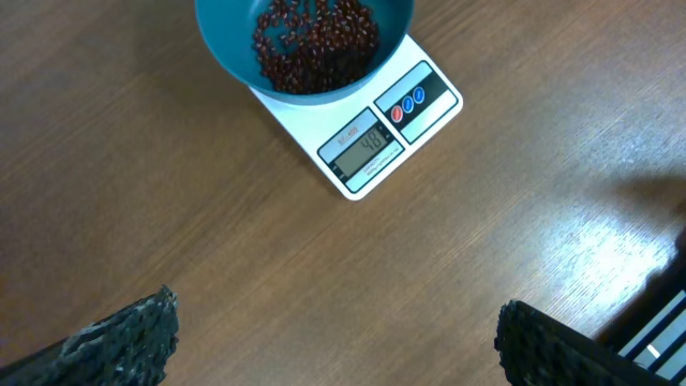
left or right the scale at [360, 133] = right
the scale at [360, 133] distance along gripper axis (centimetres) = 26
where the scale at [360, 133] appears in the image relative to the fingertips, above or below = above
